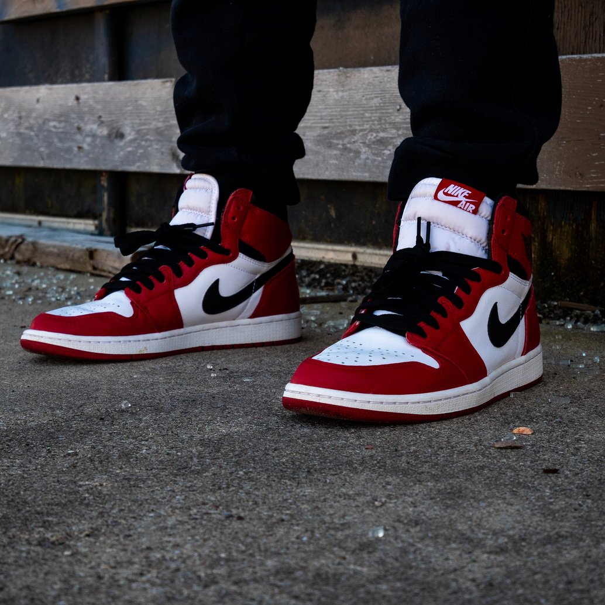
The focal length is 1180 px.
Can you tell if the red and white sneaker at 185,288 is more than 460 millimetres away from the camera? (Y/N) Y.
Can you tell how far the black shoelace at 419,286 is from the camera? ~955 millimetres.
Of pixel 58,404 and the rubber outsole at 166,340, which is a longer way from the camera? The rubber outsole at 166,340.
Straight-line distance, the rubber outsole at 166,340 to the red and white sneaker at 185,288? ~53 millimetres.
